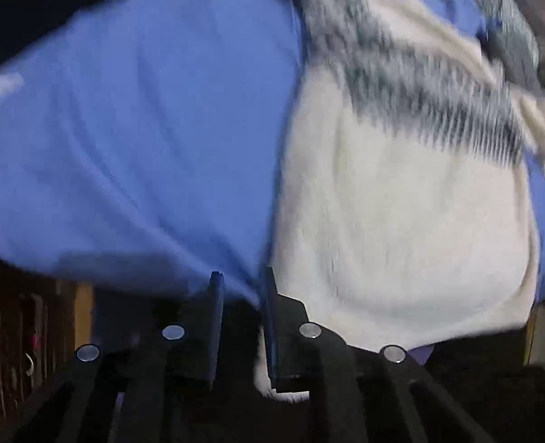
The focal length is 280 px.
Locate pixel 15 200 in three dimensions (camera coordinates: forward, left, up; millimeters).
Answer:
(169, 230, 17)

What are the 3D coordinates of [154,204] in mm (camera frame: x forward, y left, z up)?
(201, 91, 13)

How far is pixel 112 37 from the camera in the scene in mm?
217

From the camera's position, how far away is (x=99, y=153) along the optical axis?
0.636 ft

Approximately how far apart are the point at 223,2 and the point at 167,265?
1.033 ft

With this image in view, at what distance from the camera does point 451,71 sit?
284mm

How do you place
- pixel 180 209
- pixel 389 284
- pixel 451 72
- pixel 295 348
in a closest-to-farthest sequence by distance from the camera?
pixel 295 348, pixel 180 209, pixel 389 284, pixel 451 72

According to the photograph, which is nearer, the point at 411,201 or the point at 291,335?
the point at 291,335

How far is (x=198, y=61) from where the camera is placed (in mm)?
235

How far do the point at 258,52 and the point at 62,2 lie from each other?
24.0 cm

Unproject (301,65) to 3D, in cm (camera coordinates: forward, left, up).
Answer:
(26.2, -3.5, 16.5)

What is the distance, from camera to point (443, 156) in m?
0.28

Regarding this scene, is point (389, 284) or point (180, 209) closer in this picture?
point (180, 209)

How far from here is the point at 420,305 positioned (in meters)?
0.26

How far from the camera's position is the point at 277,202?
0.738ft

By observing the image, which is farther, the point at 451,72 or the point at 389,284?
the point at 451,72

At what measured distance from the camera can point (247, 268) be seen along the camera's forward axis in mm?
210

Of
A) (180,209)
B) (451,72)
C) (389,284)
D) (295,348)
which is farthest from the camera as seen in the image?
(451,72)

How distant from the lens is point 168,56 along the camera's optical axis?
22.9cm

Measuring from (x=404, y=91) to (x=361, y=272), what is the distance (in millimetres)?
206

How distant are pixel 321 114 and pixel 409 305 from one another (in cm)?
20.9

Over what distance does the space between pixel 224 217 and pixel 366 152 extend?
0.480 ft

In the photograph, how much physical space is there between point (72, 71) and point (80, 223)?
0.17m
